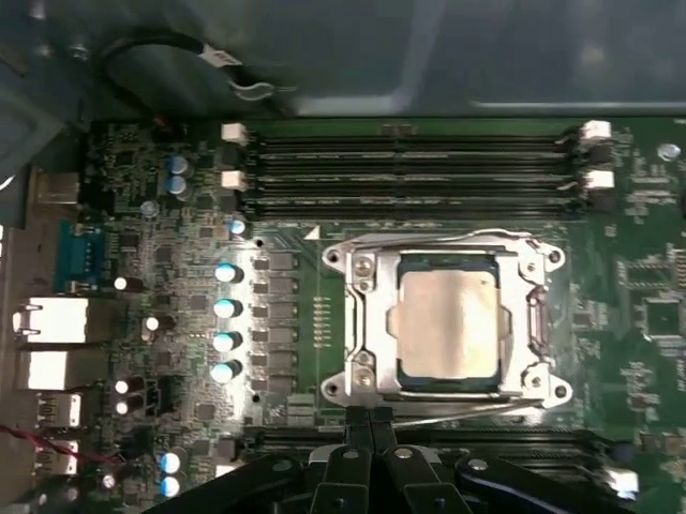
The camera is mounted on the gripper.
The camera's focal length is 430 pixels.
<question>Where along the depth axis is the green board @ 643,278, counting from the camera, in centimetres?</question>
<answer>17.9 centimetres</answer>
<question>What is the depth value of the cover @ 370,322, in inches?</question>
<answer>6.9 inches</answer>
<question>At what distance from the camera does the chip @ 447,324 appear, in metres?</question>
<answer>0.171 metres</answer>
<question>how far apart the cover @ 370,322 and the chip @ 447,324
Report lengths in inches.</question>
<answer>1.2 inches</answer>
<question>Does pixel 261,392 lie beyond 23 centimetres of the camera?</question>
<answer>no</answer>
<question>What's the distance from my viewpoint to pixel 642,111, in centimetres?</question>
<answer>18.4 centimetres</answer>
